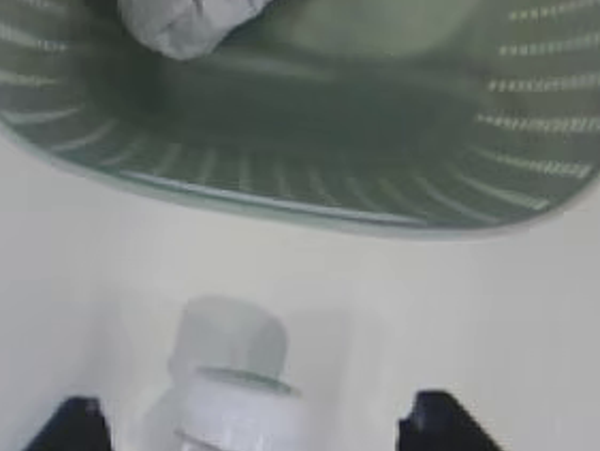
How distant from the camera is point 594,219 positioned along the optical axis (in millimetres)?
317

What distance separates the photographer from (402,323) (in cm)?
31.4

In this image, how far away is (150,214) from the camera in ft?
1.007

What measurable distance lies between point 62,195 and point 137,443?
7.6 centimetres

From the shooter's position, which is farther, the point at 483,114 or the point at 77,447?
the point at 483,114

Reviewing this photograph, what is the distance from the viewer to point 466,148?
29.9cm

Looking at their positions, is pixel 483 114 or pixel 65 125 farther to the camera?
pixel 483 114

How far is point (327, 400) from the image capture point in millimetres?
314

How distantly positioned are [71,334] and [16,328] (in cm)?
1.6

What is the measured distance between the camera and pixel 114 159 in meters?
0.251

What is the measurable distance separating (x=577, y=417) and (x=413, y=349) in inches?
2.11

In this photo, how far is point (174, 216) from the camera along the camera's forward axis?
30.8 cm

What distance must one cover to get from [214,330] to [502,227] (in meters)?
0.108

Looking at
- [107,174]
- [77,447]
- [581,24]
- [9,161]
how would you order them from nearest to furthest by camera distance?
[77,447]
[107,174]
[581,24]
[9,161]

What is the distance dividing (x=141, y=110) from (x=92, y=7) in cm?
3.2

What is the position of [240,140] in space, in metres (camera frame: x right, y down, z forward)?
(-0.017, -0.025, 0.302)

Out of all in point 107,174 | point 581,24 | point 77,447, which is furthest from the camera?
point 581,24

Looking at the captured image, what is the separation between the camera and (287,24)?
0.305 metres

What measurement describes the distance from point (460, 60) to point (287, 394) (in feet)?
0.361

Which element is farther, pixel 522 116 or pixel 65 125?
pixel 522 116

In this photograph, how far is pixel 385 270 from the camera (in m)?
0.314

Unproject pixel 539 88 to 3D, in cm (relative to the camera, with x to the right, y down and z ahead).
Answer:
(6.3, -3.6, 28.0)

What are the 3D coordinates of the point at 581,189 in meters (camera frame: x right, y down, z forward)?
(0.061, -0.008, 0.230)
